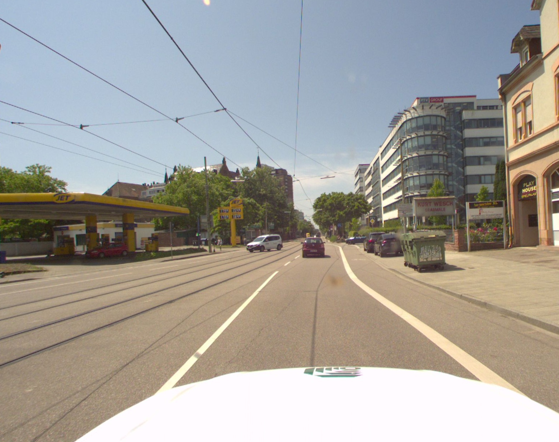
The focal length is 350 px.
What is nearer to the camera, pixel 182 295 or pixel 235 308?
pixel 235 308

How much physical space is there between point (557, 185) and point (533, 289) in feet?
37.2

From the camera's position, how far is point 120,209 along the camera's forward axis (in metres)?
37.3

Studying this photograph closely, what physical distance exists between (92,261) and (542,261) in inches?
1386

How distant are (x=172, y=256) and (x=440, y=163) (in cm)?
4138

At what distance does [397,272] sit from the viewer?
13.3 m

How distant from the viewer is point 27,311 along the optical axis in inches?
372

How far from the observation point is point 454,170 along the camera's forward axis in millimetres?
58125

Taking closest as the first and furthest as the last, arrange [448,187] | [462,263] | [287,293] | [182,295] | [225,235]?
1. [287,293]
2. [182,295]
3. [462,263]
4. [448,187]
5. [225,235]

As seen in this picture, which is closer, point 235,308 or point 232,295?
point 235,308

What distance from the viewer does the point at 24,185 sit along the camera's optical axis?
221ft

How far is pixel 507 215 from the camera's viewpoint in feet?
62.9

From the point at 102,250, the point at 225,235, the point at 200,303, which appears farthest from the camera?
the point at 225,235

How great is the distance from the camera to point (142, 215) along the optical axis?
45.3 metres

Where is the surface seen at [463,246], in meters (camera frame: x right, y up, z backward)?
(11.00, -1.48, -19.32)

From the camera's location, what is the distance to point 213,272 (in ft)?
56.4

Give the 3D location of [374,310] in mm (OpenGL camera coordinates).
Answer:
(1965, -1784, -6791)

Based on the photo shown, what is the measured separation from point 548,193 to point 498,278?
959 cm

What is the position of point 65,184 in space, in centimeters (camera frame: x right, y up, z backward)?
(-4146, 698, -7604)

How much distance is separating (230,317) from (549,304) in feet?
19.9

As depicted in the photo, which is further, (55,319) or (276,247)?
(276,247)

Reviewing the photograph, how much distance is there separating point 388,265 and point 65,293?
12905 millimetres

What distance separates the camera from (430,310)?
6613 millimetres
